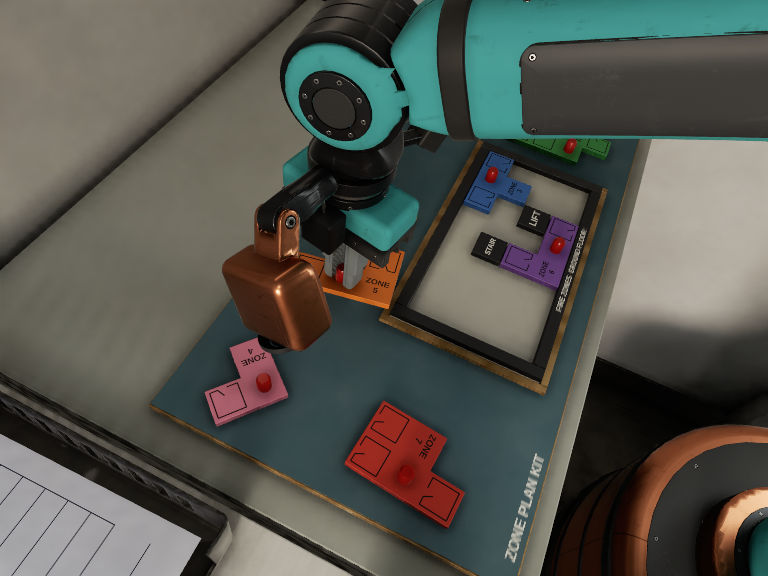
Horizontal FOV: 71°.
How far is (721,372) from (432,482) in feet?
3.452

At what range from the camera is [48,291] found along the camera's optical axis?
581mm

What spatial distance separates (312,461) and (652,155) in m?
0.781

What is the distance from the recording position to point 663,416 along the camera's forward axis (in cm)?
141.7

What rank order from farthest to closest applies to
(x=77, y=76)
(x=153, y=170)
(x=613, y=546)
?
1. (x=613, y=546)
2. (x=153, y=170)
3. (x=77, y=76)

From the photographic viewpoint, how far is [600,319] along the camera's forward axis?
63.7cm

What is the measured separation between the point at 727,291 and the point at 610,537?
55.3 cm

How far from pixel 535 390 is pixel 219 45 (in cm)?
66.4

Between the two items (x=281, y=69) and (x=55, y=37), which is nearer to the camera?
(x=281, y=69)

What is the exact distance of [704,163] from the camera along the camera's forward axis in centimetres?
89.8

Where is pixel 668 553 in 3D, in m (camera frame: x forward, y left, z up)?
(0.804, -0.424, -0.395)

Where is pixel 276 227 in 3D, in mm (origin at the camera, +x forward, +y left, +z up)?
(362, 72, 41)

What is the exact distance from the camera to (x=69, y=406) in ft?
1.689

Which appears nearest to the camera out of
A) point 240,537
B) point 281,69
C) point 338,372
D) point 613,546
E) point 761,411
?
point 281,69

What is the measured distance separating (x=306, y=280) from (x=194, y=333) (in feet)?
0.858

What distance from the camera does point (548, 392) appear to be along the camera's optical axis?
1.847 ft

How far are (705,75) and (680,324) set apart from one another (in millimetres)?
1075

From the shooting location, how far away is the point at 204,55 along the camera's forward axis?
2.567ft

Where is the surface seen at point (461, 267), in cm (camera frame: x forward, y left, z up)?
(63.5, -9.1, 2.4)

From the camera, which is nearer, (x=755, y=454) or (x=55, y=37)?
(x=55, y=37)

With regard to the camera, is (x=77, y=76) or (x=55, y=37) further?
(x=77, y=76)

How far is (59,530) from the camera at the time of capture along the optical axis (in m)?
0.452

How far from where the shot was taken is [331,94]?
1.054ft
